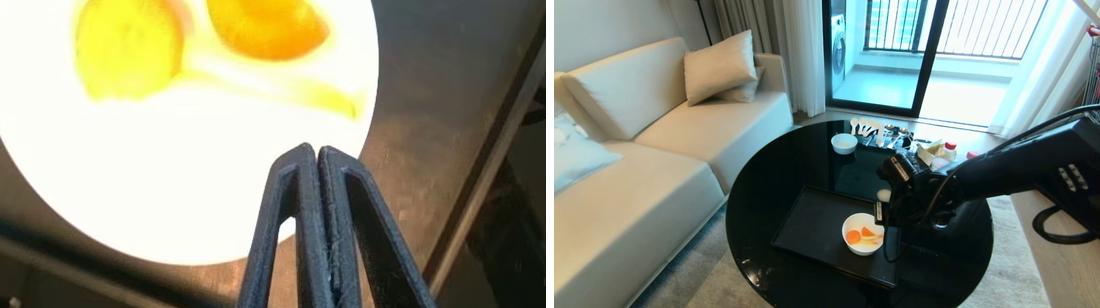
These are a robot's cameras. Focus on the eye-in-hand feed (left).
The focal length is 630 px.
[request] Find which of the spot at (143, 276) and the spot at (280, 65) lies farther from the camera.
[reply] The spot at (143, 276).
[request] In the actual world, the spot at (423, 208) is how far from the dish at (163, 179)?
[reply] About 95 mm.
[request] Could you work out the distance between the spot at (294, 6) and the spot at (536, 159)?
[reply] About 101 mm.
[request] Distance of the spot at (341, 16) relative to the spot at (529, 171)?
[reply] About 89 mm.
[request] What's the distance from my viewpoint to the spot at (341, 16)?
[reply] About 200 mm.
[request] the depth at the spot at (423, 208)?
[reply] About 230 mm.
[request] Determine whether the dish at (163, 179) is positioned at a distance of less than 400 mm from the camera.
[reply] Yes.
